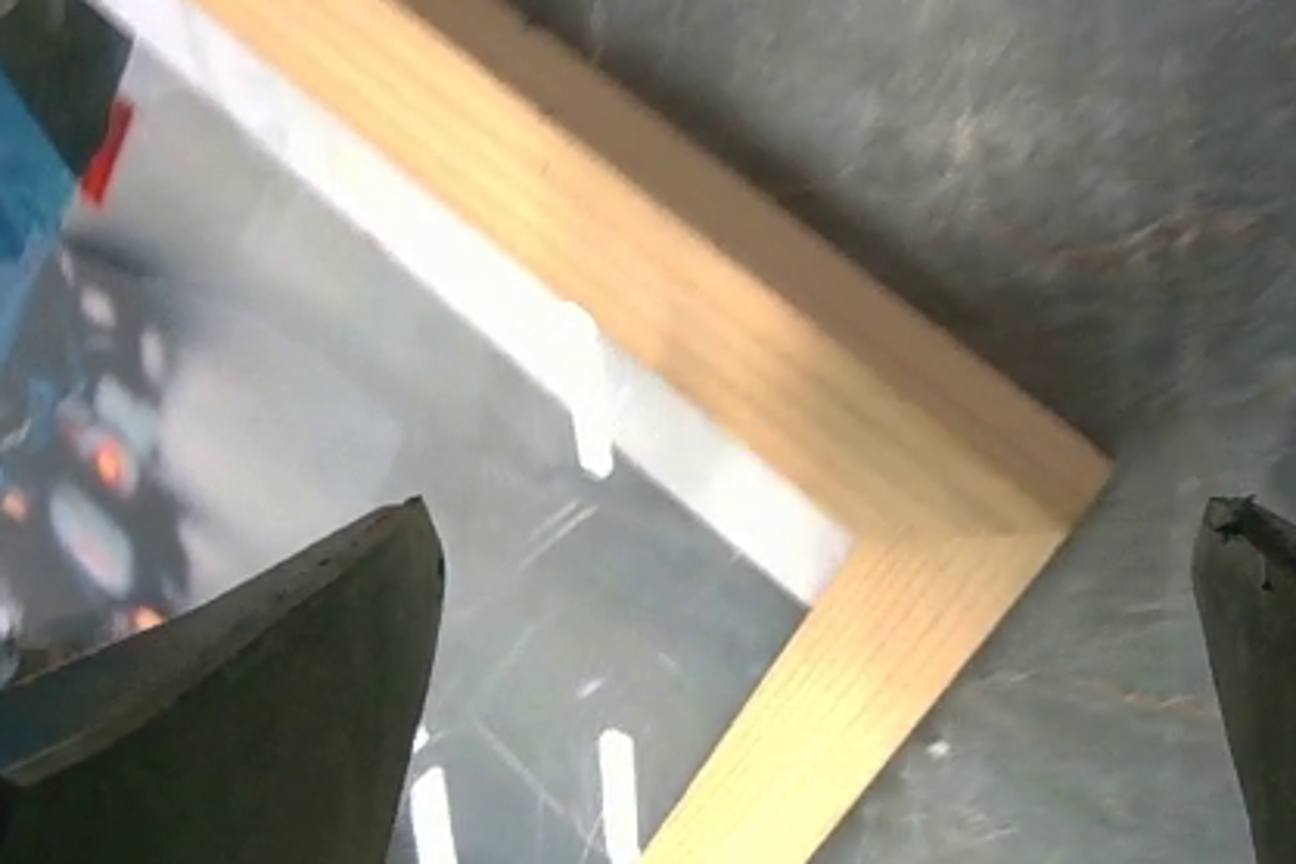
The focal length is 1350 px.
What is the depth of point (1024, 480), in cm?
16.5
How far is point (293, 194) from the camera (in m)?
0.216
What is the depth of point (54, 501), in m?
0.274
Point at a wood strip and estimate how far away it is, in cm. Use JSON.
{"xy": [915, 607], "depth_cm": 17.9}
